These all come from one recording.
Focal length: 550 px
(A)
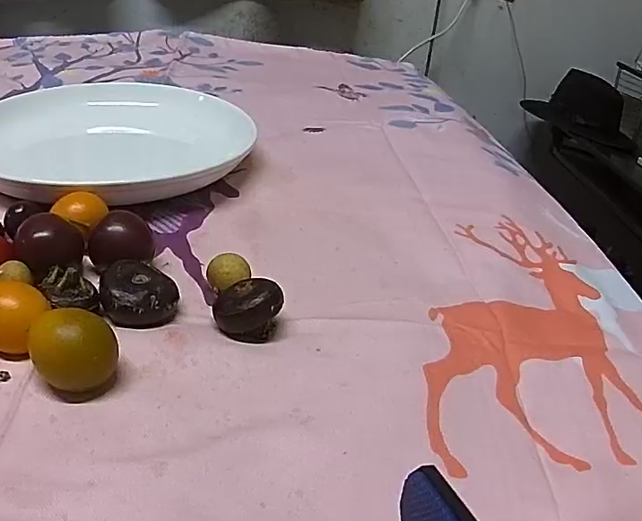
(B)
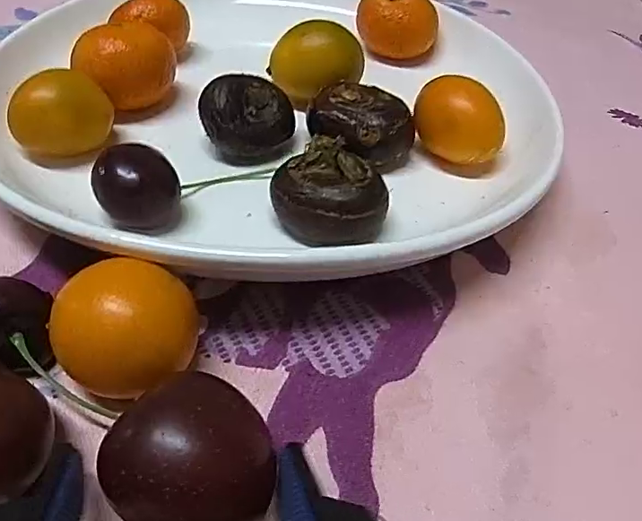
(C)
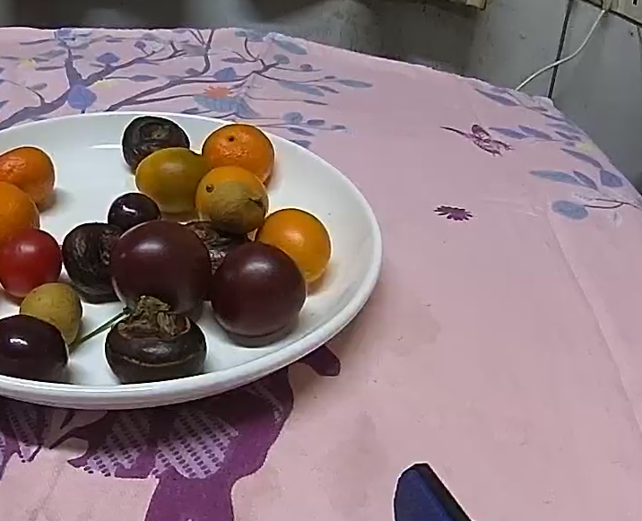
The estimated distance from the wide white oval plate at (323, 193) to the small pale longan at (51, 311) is 173 mm.
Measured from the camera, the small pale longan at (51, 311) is 190 mm away.
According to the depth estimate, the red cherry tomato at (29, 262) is 209 mm from the camera.
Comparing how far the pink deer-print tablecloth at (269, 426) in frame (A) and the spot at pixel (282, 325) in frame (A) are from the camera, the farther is the spot at pixel (282, 325) in frame (A).
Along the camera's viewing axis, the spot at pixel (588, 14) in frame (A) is 1336 mm out.
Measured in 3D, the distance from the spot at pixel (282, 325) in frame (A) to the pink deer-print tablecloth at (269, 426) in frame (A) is 75 mm.
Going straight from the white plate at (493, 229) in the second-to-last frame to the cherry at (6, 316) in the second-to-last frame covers 137 mm.
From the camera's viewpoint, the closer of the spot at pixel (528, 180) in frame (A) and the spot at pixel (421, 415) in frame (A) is the spot at pixel (421, 415) in frame (A).
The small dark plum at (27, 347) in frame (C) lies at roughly 164 mm from the camera.
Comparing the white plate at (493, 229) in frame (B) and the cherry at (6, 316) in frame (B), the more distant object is the white plate.
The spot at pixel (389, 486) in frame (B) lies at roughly 133 mm from the camera.
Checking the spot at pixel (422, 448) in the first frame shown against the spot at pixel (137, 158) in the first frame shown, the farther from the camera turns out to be the spot at pixel (137, 158) in the first frame shown.
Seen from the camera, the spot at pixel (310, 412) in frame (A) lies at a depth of 241 mm.
